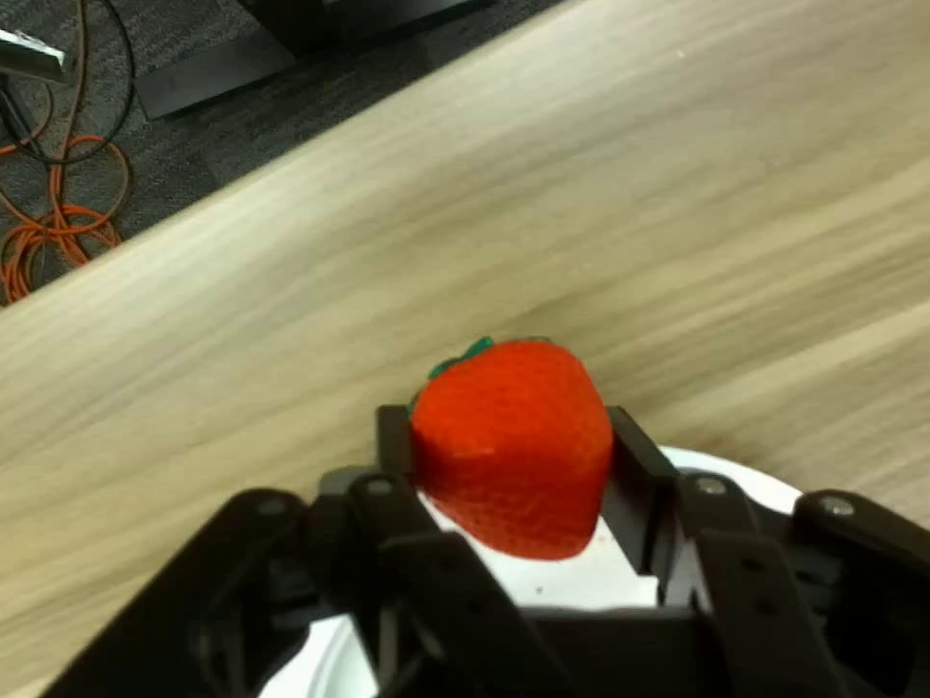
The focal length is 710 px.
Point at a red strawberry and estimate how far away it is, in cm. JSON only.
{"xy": [510, 413], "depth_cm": 14.7}
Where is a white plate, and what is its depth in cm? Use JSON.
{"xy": [587, 583], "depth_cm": 23.5}
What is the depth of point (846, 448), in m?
0.220
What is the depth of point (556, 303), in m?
0.213
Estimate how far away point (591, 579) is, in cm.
23.4
